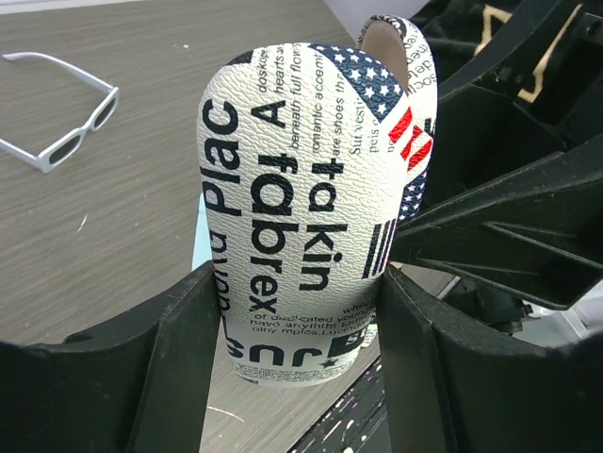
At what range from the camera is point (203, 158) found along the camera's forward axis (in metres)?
0.102

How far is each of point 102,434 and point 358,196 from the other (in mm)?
80

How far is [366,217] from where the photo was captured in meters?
0.110

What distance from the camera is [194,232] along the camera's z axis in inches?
19.97

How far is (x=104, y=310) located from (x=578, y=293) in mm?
446

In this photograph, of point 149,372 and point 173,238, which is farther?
point 173,238

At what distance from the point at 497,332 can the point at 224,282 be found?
0.273 feet

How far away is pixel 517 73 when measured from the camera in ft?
0.559

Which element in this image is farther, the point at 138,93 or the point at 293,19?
the point at 293,19

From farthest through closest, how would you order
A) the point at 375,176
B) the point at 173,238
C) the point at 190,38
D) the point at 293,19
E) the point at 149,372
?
the point at 293,19 > the point at 190,38 > the point at 173,238 > the point at 375,176 > the point at 149,372

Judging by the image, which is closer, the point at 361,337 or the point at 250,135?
the point at 250,135

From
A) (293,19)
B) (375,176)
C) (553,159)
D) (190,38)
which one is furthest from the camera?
(293,19)

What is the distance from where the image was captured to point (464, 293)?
615mm

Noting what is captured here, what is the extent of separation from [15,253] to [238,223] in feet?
1.400

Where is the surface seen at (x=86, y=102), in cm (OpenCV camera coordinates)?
(-30.1, -17.5, 51.1)

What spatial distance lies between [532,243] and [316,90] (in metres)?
0.101

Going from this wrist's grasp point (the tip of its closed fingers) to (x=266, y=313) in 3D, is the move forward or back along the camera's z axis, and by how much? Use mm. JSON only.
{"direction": "back", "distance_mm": 19}

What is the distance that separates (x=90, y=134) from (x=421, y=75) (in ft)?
1.683

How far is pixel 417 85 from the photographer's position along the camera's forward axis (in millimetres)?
107

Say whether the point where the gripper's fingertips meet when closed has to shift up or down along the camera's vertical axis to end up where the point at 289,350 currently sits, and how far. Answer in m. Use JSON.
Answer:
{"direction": "down", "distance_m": 0.031}

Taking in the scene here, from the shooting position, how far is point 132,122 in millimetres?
531

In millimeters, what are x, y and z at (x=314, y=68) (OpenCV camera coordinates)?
(3, -39, 90)

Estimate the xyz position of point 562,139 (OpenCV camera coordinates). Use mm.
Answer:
(115, -39, 160)

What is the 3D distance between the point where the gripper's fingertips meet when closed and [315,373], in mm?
45

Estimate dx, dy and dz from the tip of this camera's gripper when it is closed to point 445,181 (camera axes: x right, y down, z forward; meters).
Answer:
(0.082, -0.043, 0.056)

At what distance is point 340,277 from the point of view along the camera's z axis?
12.2cm

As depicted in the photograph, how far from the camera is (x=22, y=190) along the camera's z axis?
17.19 inches
